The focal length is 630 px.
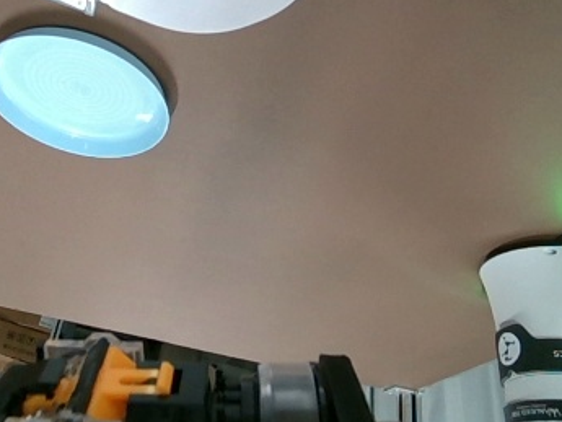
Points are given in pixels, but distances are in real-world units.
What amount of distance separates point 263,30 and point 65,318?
918mm

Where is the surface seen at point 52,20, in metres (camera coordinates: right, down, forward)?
(-0.201, -0.168, 0.528)

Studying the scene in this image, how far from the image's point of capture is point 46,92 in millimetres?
610

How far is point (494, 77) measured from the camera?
0.55 m

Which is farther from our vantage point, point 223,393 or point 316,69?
point 316,69

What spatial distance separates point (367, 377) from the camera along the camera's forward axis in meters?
1.37

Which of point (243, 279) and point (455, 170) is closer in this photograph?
point (455, 170)

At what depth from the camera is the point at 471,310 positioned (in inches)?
39.09

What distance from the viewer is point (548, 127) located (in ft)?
1.97

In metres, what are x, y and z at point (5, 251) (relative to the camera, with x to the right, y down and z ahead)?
(-0.447, 0.067, 0.994)

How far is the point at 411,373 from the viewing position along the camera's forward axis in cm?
130.5

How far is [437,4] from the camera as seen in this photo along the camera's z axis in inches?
18.96

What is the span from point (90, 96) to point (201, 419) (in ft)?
1.75

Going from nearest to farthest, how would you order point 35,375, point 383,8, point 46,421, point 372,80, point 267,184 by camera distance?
1. point 46,421
2. point 35,375
3. point 383,8
4. point 372,80
5. point 267,184

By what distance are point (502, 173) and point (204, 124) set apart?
0.31 metres

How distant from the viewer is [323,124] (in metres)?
0.62

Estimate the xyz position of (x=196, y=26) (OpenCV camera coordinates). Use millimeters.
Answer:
(-43, -93, 310)

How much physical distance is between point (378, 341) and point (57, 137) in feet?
2.36

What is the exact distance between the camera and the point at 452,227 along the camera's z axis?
0.78 metres

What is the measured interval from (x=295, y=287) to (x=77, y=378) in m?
0.86

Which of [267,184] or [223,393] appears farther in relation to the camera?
[267,184]

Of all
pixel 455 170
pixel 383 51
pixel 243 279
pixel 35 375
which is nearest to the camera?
pixel 35 375

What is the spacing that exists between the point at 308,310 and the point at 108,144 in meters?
0.52
